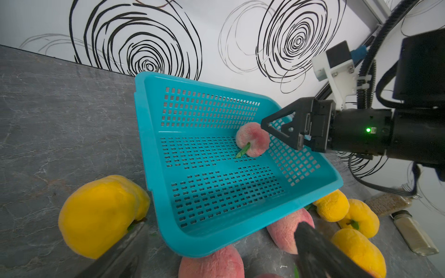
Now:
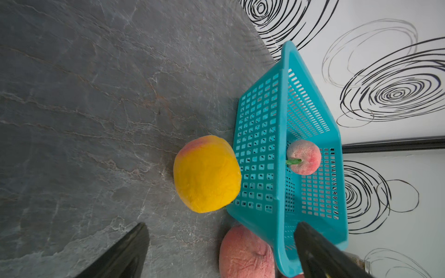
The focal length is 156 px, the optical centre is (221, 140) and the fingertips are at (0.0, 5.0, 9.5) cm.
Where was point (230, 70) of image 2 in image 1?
[134, 121]
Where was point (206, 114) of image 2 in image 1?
[116, 166]
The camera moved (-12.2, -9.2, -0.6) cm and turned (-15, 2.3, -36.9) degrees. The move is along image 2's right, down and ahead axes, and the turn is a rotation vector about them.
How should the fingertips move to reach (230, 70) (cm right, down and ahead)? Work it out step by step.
Match in image 1: (134, 121)
Lens distortion: small
With the camera's turn undone = (134, 121) rotated by (15, -2.3, 36.9) degrees = (162, 19)
Shift in x = 162 - 230 = -68 px
Pixels from centre = 162 - 221 = -59 px
Depth = (focal length * move right - pixels from centre * move ahead) / shift = (156 * (-12.2) - (-59) * (-0.6)) / (-68) = (-1903.2 - 35.4) / (-68) = -1938.6 / (-68) = 28.5 cm
Right of the camera: about 1.6 cm
Down from the camera: about -12.0 cm
Offset = (right, down, depth) - fingertips = (1.6, -12.0, 28.5) - (0.0, 5.0, 9.5) = (1.6, -17.0, 19.0) cm
Is that point where the fingertips would close? no
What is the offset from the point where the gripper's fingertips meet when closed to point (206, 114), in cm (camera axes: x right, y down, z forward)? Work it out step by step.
Match in image 1: (116, 166)
Lens distortion: small
With the camera's turn undone = (116, 166) rotated by (15, -2.3, 36.9) degrees = (121, 52)
Shift in x = 121 - 206 = -85 px
Pixels from centre = 121 - 221 = -100 px
Depth = (focal length * move right - pixels from centre * move ahead) / shift = (156 * (-12.2) - (-100) * (-0.6)) / (-85) = (-1903.2 - 60) / (-85) = -1963.2 / (-85) = 23.1 cm
Right of the camera: about -2.2 cm
Down from the camera: about -3.7 cm
Offset = (right, down, depth) - fingertips = (-2.2, -3.7, 23.1) - (0.0, 5.0, 9.5) = (-2.2, -8.7, 13.6) cm
Is that point where the fingertips would close? no
